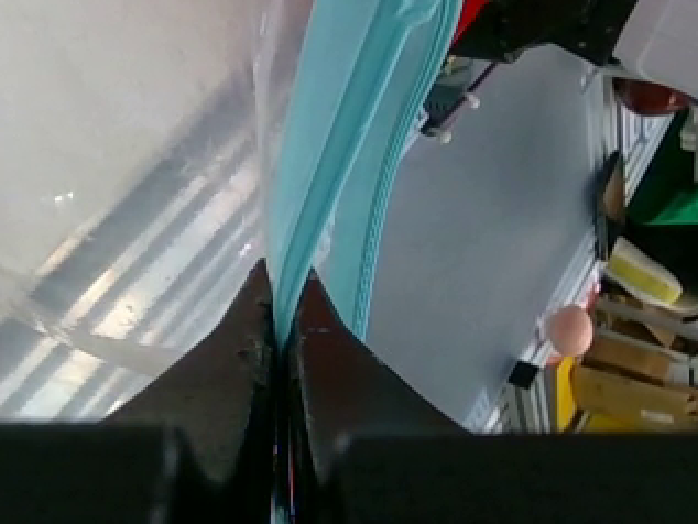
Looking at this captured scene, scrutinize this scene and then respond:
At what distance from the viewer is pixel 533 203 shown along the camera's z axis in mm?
853

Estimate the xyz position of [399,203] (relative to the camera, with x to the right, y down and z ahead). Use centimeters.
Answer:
(3.4, -4.4, 61.8)

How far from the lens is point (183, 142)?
41.6 centimetres

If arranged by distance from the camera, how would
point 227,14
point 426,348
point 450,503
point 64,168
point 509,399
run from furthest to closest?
point 509,399, point 426,348, point 227,14, point 64,168, point 450,503

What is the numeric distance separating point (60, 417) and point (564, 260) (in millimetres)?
701

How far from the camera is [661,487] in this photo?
0.035 meters

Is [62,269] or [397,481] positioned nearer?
[397,481]

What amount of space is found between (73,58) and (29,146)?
0.136 feet

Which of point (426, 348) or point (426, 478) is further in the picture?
point (426, 348)

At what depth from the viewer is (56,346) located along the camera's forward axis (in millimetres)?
382

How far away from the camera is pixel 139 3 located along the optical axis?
0.368 m

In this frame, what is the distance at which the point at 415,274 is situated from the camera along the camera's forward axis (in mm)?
668

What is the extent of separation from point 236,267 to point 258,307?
359 millimetres

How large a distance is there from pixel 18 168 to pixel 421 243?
1.232 ft

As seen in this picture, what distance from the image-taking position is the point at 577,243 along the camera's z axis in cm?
100.9

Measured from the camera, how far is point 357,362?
3.98 inches

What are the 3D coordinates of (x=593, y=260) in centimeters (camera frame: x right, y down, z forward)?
(29.6, -0.5, 108.3)

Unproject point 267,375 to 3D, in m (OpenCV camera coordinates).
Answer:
(-0.010, 0.013, 0.101)

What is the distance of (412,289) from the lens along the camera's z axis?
0.672 metres

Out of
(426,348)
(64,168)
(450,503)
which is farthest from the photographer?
(426,348)

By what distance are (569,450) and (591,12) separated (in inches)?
19.26

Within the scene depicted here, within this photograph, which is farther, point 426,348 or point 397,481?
point 426,348

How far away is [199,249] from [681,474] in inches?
16.65
